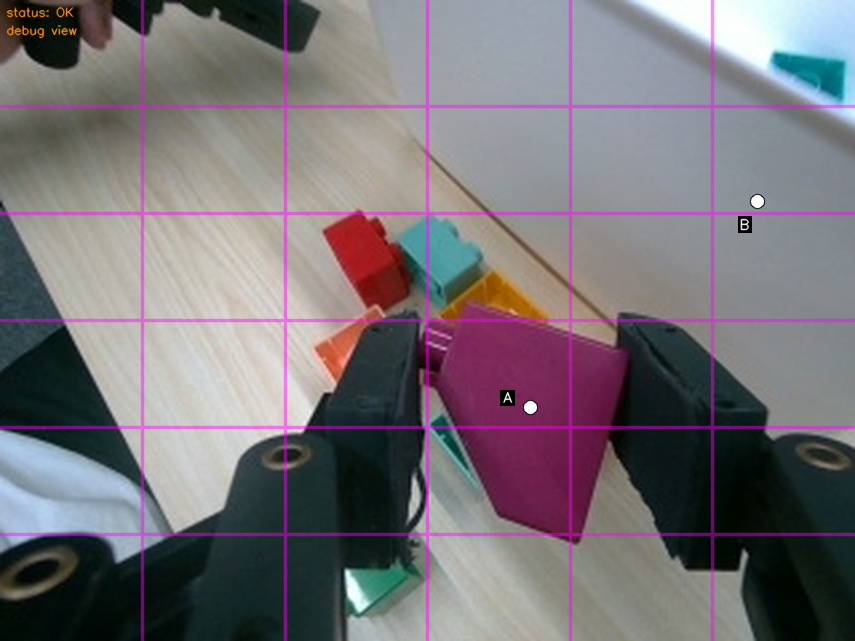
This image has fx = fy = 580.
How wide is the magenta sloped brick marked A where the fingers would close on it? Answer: about 2.6 centimetres
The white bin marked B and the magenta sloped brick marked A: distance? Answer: about 7.5 centimetres
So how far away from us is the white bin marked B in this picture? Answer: about 12.6 centimetres
